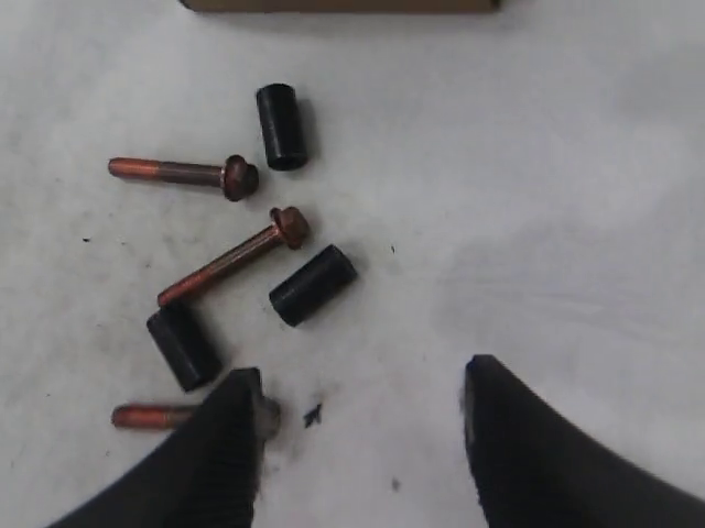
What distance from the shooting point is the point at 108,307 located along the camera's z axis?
9.83 inches

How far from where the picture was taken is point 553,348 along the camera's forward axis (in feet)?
0.685

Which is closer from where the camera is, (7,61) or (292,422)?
(292,422)

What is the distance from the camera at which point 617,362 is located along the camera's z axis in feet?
0.667

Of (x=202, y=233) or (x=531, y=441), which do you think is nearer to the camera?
(x=531, y=441)

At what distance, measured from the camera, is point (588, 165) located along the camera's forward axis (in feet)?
0.714

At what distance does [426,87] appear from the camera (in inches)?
9.38

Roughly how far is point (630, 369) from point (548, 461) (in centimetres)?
14.4

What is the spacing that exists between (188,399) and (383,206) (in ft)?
0.390

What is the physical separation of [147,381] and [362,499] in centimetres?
10.6

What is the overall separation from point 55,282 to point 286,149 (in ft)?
0.423

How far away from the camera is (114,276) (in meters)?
0.252

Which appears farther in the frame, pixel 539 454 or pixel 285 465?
pixel 285 465

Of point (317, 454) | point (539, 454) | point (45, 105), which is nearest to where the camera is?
point (539, 454)

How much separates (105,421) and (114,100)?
0.501 ft

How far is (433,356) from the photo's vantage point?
217 mm

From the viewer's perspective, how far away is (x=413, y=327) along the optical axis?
22.1 cm

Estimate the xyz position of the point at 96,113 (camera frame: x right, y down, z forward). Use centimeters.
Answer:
(-13.0, -6.3, 27.1)

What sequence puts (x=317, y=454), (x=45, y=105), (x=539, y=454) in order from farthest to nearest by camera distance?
(x=45, y=105)
(x=317, y=454)
(x=539, y=454)

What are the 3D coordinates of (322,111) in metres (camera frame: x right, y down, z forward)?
(-0.016, -0.059, 0.246)

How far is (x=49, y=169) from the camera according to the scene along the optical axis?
27.0 cm

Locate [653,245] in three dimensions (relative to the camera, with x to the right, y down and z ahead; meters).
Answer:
(0.113, 0.002, 0.207)

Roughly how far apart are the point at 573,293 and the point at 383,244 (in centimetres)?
7.7
